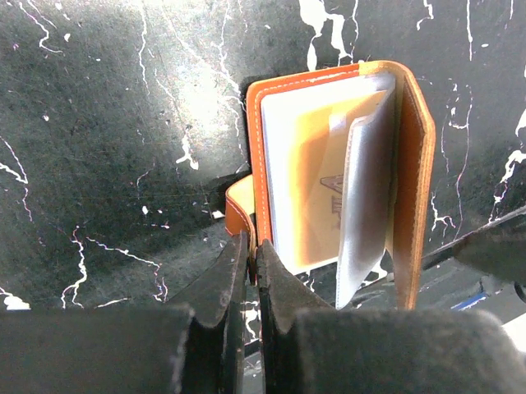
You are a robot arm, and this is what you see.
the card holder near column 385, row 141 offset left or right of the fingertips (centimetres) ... right by 6.3
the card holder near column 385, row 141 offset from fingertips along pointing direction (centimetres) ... 4.7
